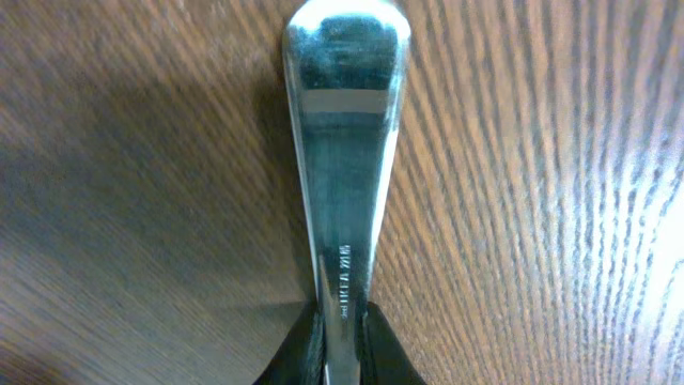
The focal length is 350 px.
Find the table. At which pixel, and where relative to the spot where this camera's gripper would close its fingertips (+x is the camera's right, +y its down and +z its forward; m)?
(556, 193), offset (0.047, -0.034, -0.020)

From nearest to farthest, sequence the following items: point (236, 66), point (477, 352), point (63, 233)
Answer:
point (236, 66) < point (63, 233) < point (477, 352)

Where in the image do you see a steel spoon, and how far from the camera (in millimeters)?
(342, 160), 67 millimeters

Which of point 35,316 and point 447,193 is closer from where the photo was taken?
point 447,193

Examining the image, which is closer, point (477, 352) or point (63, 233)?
point (63, 233)

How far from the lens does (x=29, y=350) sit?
0.11 metres

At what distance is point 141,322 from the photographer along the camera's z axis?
0.10 metres

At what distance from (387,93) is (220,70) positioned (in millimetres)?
29

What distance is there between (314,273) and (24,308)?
83mm

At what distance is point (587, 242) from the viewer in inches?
3.28

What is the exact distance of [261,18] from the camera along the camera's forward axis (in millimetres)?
56

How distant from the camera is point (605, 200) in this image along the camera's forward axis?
76mm

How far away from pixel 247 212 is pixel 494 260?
6.1cm

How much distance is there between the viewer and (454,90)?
0.205ft

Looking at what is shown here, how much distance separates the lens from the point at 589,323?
0.10m

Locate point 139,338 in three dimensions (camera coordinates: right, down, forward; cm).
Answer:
(-5.9, 4.4, 10.3)

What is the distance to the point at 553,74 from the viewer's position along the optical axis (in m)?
0.06

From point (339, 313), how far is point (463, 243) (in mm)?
37

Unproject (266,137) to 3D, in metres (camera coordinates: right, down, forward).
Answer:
(-0.014, -0.010, 0.067)
